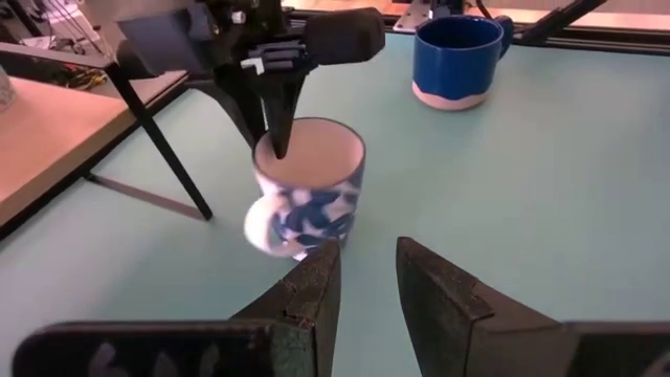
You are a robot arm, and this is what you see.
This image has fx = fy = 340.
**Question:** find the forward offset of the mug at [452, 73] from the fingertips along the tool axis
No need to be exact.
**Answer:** 34 centimetres.

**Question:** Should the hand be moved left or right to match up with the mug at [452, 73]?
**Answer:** Right.

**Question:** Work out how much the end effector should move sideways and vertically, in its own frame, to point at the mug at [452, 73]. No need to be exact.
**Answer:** Right: 13 centimetres / up: 5 centimetres.

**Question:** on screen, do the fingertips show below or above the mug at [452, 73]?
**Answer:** Below.

